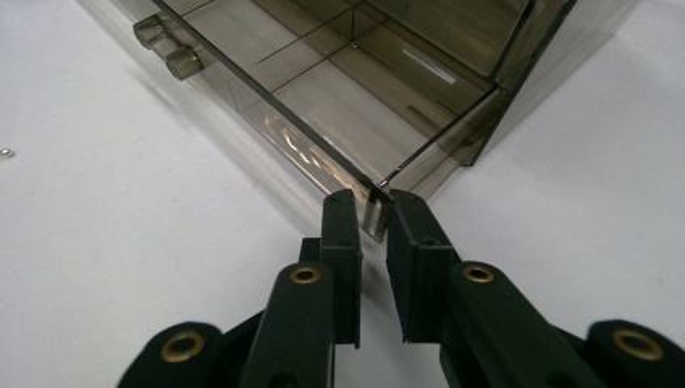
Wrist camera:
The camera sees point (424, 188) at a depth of 13 centimetres.
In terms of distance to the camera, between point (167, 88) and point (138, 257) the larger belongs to point (167, 88).
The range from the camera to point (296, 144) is 11 centimetres.
